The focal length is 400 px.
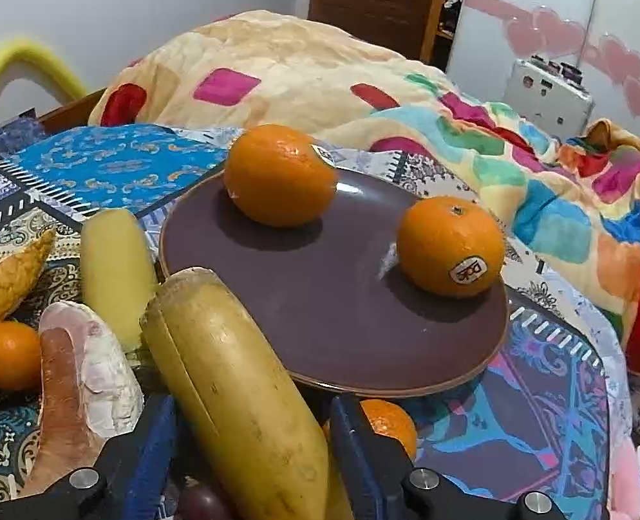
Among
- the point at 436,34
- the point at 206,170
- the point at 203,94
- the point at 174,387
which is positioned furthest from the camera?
the point at 436,34

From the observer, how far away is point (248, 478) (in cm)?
9.4

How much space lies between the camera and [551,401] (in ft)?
0.607

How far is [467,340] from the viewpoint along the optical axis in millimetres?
189

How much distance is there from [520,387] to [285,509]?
6.08 inches

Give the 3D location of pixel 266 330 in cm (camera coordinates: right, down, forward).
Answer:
(-2.4, 3.2, 17.7)

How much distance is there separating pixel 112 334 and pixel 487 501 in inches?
4.61

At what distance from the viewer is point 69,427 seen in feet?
0.311

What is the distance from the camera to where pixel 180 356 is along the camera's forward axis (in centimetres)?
10.8

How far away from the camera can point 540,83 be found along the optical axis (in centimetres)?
132.3

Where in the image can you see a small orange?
(386,425)

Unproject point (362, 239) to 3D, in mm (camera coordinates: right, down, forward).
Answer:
(27, -13, 251)

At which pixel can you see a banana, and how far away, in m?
(249,395), 0.102 m

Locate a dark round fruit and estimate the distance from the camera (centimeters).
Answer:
(207,513), 9.9 centimeters

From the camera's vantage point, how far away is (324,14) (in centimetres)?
239.0

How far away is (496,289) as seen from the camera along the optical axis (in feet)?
0.715

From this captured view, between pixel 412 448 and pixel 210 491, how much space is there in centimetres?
7.0

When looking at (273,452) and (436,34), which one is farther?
(436,34)

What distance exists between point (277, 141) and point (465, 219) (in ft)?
0.365

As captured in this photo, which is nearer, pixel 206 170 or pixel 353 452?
pixel 353 452
